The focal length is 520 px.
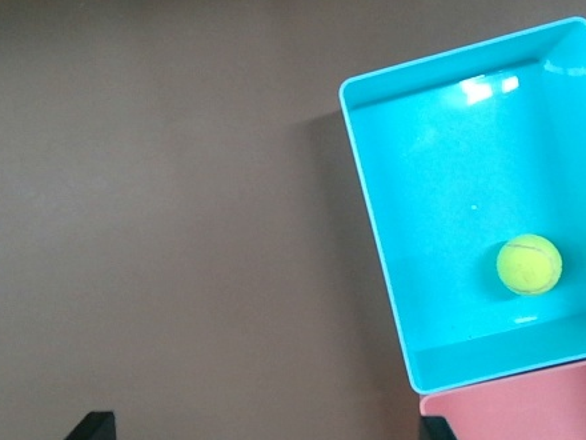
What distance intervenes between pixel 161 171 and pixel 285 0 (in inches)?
9.34

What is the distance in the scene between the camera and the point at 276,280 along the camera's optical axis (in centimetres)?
60.3

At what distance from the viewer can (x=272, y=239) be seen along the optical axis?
1.967 ft

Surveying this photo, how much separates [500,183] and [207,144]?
1.100 feet

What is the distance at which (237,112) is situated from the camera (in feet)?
1.945

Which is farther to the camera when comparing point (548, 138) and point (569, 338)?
point (548, 138)

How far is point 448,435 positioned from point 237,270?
0.486 m

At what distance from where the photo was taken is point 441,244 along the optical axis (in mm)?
587

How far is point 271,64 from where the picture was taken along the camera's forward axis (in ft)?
1.922

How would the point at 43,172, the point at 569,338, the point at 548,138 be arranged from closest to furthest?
the point at 569,338
the point at 548,138
the point at 43,172

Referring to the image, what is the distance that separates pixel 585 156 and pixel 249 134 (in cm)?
35.6

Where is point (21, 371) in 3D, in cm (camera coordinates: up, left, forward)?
(-18.8, 33.7, 63.8)

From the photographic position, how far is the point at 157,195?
607 millimetres

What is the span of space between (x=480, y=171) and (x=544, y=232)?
10.1cm

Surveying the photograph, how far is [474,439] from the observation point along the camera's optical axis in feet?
1.928

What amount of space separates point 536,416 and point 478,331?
0.119 meters

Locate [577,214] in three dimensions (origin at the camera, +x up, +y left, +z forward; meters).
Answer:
(0.007, -0.314, 0.559)

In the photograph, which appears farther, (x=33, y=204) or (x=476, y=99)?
(x=33, y=204)

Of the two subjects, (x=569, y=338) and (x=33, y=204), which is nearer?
(x=569, y=338)

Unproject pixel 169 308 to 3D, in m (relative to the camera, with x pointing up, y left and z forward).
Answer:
(-0.106, 0.147, 0.616)

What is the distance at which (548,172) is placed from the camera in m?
0.569

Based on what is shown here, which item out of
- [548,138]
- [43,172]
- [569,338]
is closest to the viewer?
[569,338]

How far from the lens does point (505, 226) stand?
579mm
